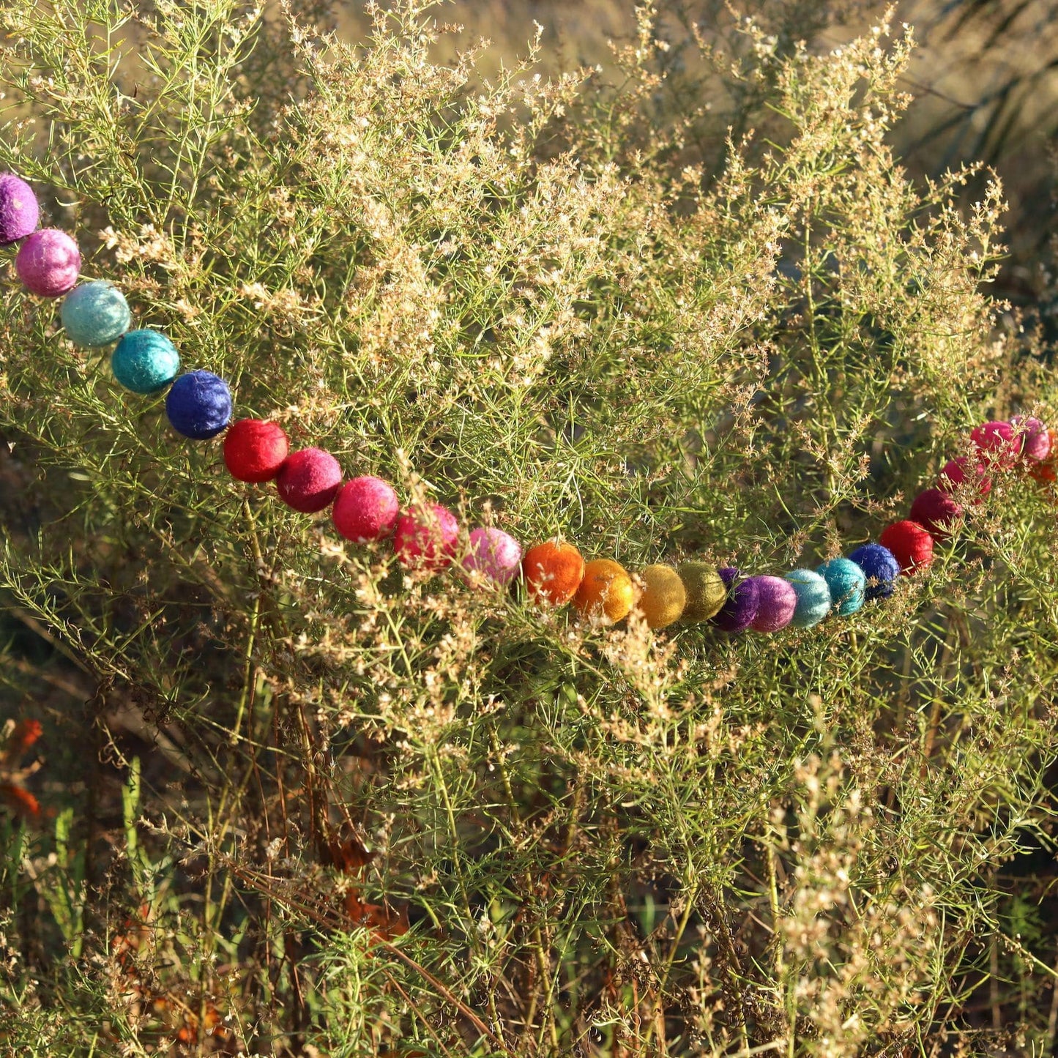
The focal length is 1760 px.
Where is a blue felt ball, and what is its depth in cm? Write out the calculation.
Pixel: (199, 405)
Edge pixels: (192, 439), (206, 371)
Size in pixels = √((206 - 192)² + (439 - 371)²) = 69 px
True size ≈ 2.6 cm
Distance from the camera = focal length × true size / size in pixels = 1760 × 2.6 / 69 = 66.3 cm
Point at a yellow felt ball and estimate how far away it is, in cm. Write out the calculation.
Pixel: (661, 596)
Edge pixels: (660, 566), (661, 627)
Size in pixels = √((661 - 660)² + (627 - 566)²) = 61 px
True size ≈ 2.3 cm
Distance from the camera = focal length × true size / size in pixels = 1760 × 2.3 / 61 = 66.4 cm
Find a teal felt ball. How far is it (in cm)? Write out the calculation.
Pixel: (95, 313)
Edge pixels: (62, 323), (128, 306)
Size in pixels = √((128 - 62)² + (323 - 306)²) = 68 px
True size ≈ 2.5 cm
Distance from the camera = focal length × true size / size in pixels = 1760 × 2.5 / 68 = 64.7 cm
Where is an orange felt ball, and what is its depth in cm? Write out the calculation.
Pixel: (553, 572)
Edge pixels: (550, 541), (556, 605)
Size in pixels = √((556 - 550)² + (605 - 541)²) = 64 px
True size ≈ 2.3 cm
Distance from the camera = focal length × true size / size in pixels = 1760 × 2.3 / 64 = 63.2 cm
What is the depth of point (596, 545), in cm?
69.9
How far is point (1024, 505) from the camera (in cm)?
72.2
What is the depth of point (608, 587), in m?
0.641
